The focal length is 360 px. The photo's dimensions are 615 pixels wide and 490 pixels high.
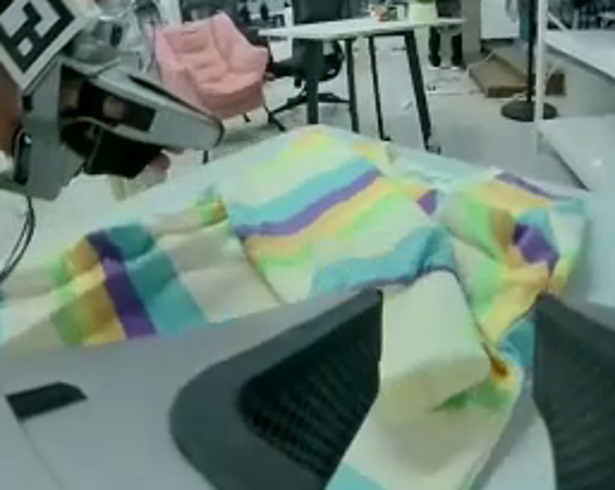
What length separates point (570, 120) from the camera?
1.421 meters

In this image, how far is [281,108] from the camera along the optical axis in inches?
108.21

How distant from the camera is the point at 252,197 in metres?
0.395

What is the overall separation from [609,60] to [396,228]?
106.0cm

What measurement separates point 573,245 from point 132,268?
14.18 inches

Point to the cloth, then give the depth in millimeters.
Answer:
[405,431], 185 millimeters

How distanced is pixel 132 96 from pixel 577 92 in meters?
2.871

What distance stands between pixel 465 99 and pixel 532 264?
9.031 feet

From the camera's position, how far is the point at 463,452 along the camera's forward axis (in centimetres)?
16.7

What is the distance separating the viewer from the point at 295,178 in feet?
1.302

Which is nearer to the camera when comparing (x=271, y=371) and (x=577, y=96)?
(x=271, y=371)

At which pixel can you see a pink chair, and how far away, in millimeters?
(202, 65), 2380 millimeters

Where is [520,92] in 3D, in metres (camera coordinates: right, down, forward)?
(1.602, -1.138, 2.276)

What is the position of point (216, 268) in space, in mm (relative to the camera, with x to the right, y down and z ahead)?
(-78, 22, 342)

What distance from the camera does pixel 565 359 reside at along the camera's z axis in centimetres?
8.5

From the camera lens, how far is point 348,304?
0.373 feet

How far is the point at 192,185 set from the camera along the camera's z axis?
1.645 ft

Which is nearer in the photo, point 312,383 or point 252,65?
point 312,383

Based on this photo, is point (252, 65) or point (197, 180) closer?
point (197, 180)
